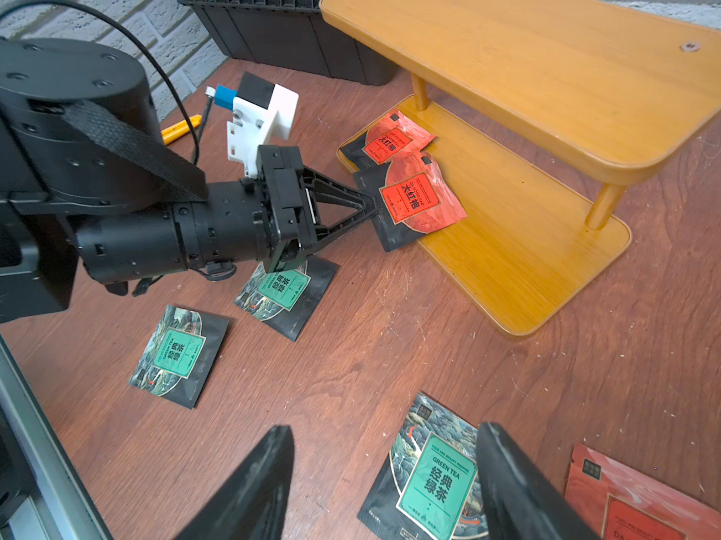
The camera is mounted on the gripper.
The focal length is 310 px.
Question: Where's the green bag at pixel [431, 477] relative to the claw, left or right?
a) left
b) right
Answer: b

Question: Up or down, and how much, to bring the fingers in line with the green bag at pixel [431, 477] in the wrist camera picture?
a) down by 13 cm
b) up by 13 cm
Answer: a

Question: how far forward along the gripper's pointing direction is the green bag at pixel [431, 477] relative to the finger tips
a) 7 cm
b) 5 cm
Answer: a

